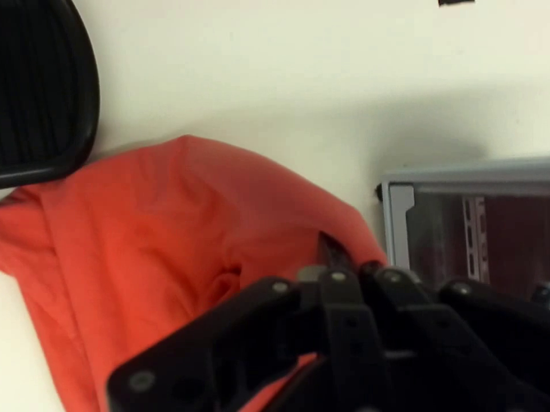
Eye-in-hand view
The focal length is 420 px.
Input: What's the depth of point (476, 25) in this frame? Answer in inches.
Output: Approx. 17.9 inches.
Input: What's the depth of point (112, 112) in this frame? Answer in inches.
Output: Approx. 12.7 inches.
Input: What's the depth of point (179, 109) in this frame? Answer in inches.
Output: Approx. 13.4 inches.
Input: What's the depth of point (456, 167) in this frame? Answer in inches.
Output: Approx. 11.9 inches.
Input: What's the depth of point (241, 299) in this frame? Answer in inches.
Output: Approx. 4.5 inches.
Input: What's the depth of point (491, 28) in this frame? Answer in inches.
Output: Approx. 18.3 inches.
